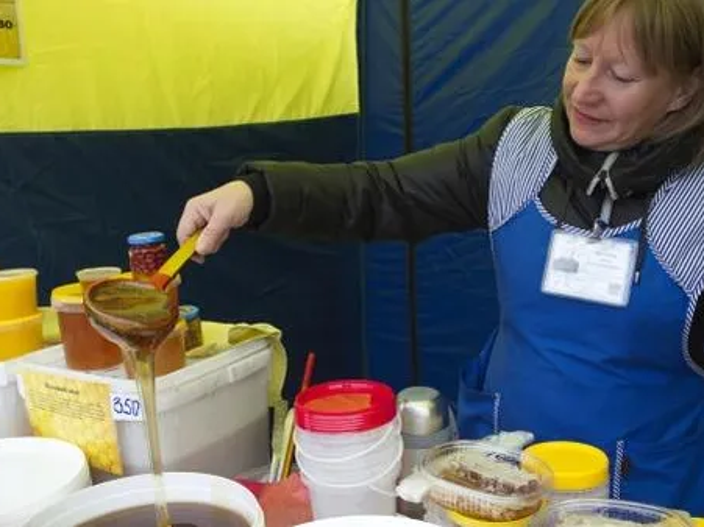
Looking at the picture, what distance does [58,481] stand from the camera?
1.02 meters

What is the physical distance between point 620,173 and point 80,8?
1134 mm

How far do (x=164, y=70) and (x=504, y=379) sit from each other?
113cm

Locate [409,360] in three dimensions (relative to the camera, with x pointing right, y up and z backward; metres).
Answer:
(0.19, -0.32, -2.63)

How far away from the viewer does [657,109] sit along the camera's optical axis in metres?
1.15

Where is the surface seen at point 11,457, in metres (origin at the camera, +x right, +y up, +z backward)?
(-0.47, -0.27, -1.10)

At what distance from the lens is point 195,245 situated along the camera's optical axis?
1.11 m

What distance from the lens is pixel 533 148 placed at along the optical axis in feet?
4.16

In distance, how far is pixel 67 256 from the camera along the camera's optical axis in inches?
66.0

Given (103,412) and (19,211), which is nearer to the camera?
(103,412)

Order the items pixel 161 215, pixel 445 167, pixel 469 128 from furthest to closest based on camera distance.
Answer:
1. pixel 469 128
2. pixel 161 215
3. pixel 445 167

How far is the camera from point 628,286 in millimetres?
1132

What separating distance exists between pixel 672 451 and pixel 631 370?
136 millimetres

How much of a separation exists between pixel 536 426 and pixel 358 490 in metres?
0.43

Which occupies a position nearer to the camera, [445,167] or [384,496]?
[384,496]

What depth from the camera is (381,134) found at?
8.32 ft

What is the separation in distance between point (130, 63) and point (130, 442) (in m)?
1.00

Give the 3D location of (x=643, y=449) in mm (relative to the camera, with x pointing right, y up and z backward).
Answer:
(432, -276, -1165)

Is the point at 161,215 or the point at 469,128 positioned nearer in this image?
the point at 161,215

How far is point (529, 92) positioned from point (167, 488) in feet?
5.29

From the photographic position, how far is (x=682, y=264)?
1115mm

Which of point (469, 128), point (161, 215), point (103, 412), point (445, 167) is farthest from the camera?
point (469, 128)

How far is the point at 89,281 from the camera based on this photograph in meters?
1.17
